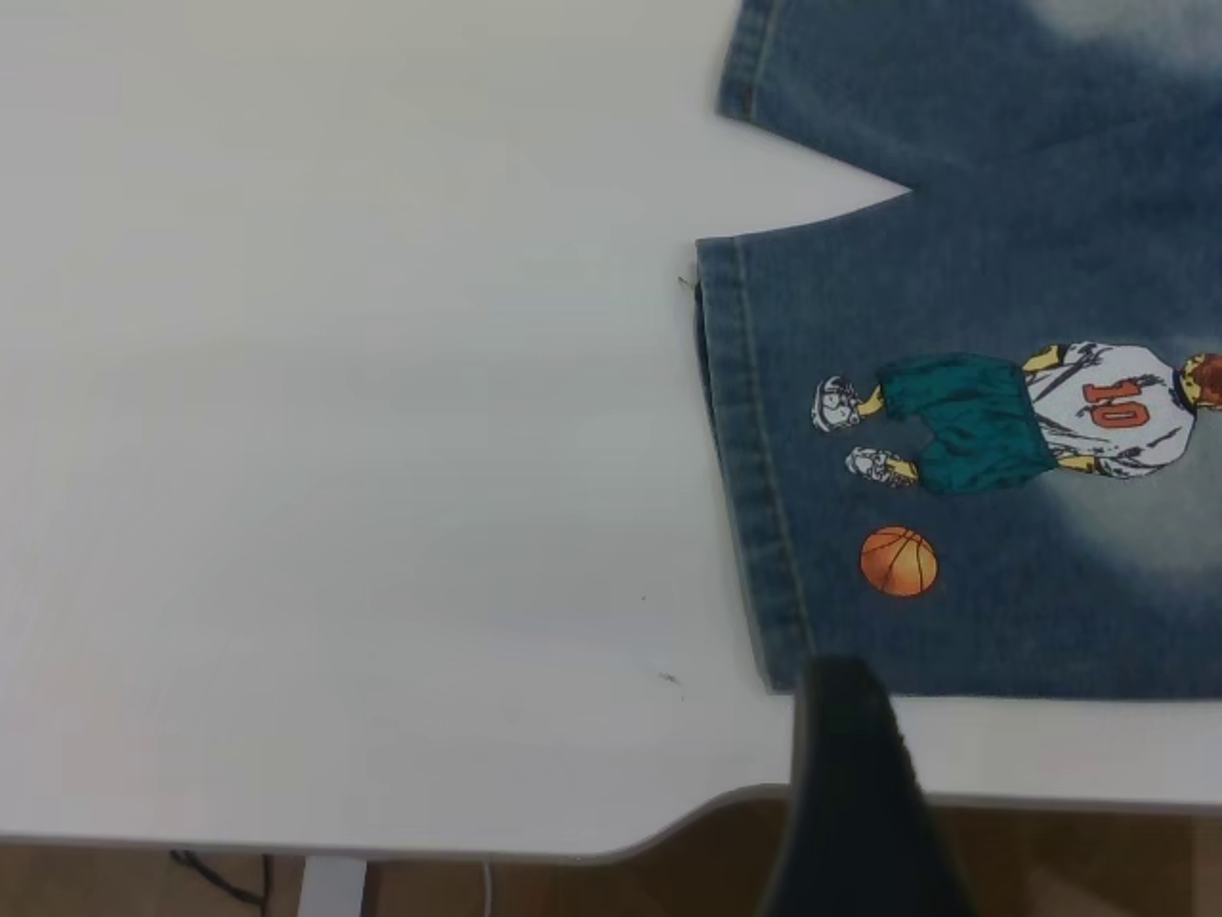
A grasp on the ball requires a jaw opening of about 27 millimetres.
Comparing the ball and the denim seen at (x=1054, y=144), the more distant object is the denim.
